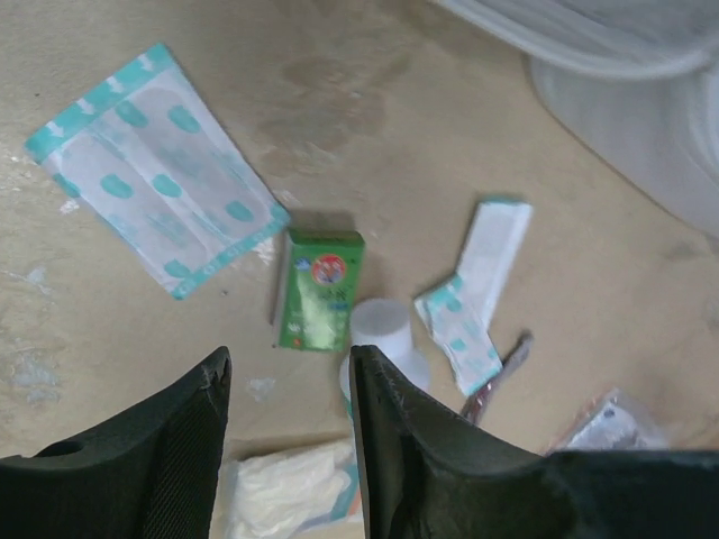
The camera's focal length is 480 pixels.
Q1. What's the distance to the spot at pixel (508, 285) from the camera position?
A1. Approximately 28.4 centimeters

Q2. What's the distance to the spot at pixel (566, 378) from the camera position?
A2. Approximately 35.1 centimeters

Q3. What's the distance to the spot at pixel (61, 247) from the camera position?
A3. Approximately 18.8 centimeters

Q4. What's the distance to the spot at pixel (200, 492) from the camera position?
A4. Approximately 10.5 centimeters

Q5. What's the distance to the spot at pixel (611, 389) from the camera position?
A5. Approximately 37.6 centimeters

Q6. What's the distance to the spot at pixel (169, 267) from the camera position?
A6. Approximately 20.7 centimeters

